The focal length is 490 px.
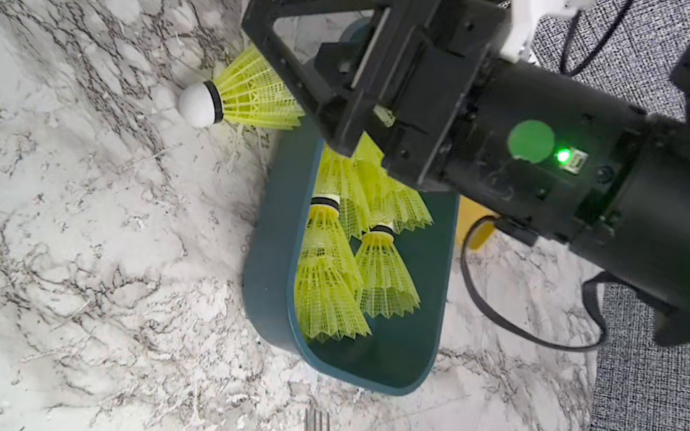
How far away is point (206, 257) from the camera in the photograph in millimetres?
317

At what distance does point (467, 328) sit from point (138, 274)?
38.2 centimetres

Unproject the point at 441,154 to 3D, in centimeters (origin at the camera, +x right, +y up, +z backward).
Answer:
(3.6, 2.3, -20.6)

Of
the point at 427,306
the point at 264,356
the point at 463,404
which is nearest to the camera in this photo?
the point at 264,356

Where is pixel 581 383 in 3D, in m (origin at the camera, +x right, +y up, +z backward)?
(0.326, -0.225, -0.777)

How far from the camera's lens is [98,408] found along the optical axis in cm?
25.7

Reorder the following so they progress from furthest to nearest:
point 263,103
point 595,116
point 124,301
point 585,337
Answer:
point 585,337 > point 263,103 > point 124,301 > point 595,116

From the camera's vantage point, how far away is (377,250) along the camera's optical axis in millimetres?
398

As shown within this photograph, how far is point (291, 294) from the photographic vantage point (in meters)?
0.292

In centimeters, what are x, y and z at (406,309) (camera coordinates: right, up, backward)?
(4.3, -6.8, -39.4)

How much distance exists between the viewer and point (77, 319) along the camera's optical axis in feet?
0.823

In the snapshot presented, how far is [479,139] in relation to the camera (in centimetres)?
20.3

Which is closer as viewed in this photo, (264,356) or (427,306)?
(264,356)

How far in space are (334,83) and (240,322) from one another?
188 mm

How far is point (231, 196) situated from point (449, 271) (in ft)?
0.602

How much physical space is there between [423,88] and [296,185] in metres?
0.138

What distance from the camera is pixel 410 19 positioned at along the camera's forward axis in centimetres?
18.8

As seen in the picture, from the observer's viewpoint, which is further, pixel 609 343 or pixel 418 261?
pixel 609 343

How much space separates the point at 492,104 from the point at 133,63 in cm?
21.2

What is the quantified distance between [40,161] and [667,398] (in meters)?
0.909

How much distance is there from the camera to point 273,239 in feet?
1.042

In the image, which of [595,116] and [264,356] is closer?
[595,116]

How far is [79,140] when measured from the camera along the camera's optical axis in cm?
25.7
